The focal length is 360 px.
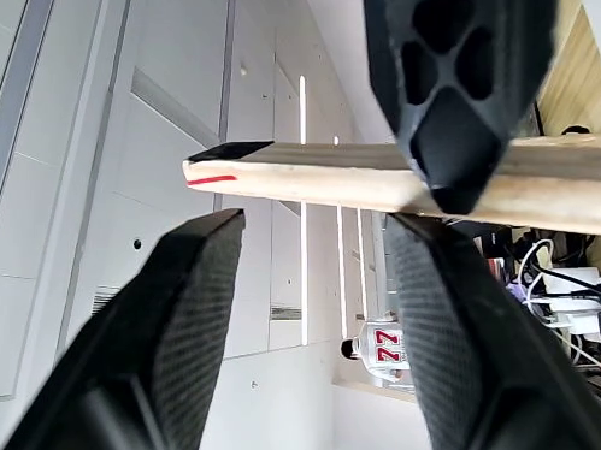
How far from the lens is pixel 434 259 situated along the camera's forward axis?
6.8 cm

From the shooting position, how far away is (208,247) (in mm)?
73

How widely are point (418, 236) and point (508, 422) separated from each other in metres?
0.036

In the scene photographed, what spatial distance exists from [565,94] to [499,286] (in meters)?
0.710

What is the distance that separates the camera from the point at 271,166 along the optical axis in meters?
0.104

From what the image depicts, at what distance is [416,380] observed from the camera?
3.08 inches

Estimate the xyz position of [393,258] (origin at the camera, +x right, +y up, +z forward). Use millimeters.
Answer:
(23, -8, 91)

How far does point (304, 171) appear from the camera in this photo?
10.0cm

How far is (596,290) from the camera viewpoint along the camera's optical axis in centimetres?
47.6

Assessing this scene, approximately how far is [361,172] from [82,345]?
6.5 centimetres

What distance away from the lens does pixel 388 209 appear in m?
0.092

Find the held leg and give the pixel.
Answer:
(330,185)

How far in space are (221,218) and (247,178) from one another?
26mm

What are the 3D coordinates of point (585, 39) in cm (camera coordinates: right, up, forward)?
(40.8, 26.5, 49.3)

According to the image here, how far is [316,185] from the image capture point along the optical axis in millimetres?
98
